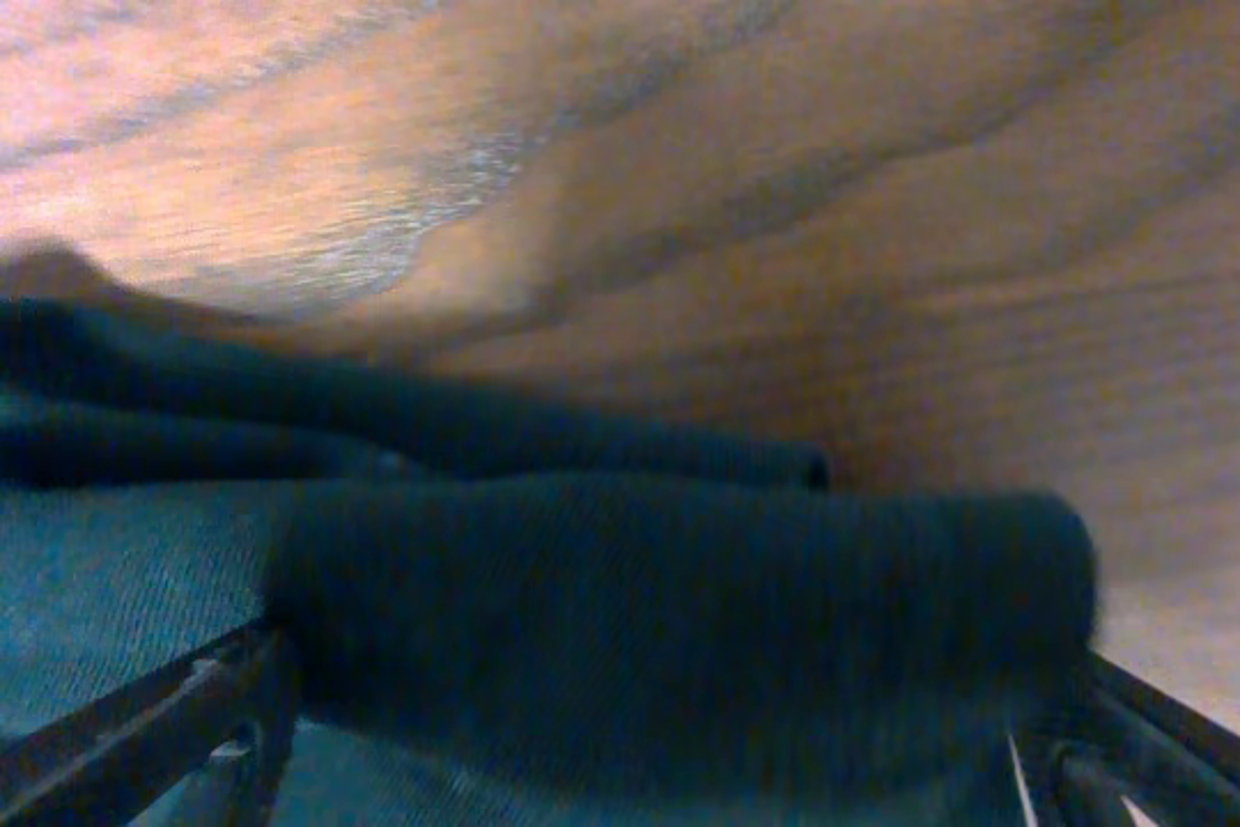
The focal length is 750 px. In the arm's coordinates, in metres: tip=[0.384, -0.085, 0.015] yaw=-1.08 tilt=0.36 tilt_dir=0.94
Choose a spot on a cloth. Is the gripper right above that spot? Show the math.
Cloth: at (628, 632)
Going straight down, the gripper lands at: (653, 683)
Gap right in the picture ≈ -0.003 m
Gap up in the picture ≈ 0.007 m
Picture right, in the arm's axes = (cos(yaw), sin(yaw)) = (cos(-1.08), sin(-1.08)) = (0.471, -0.882)
Picture up, in the arm's axes = (-sin(yaw), cos(yaw)) = (0.882, 0.471)
Move = gap right · picture right + gap up · picture up = -0.003 · (0.471, -0.882) + 0.007 · (0.882, 0.471) = (0.005, 0.006) m
Goal = tip + move = (0.384, -0.085) + (0.005, 0.006) = (0.389, -0.079) m
Distance to move = √(0.005² + 0.006²) = 0.008 m
Lined up (within 0.02 m)? 0.008 < 0.02, so yes
